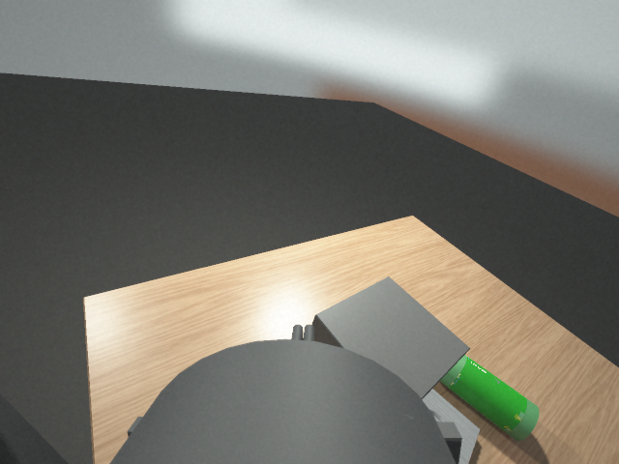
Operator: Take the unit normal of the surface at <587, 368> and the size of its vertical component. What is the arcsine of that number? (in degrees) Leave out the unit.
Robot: 90
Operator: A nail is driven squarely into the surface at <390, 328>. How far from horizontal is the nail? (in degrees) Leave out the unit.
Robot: 90
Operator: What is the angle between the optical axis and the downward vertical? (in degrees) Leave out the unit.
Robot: 54
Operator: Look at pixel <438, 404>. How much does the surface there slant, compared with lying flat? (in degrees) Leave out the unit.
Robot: 0
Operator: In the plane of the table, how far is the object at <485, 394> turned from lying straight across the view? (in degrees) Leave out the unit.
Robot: 40
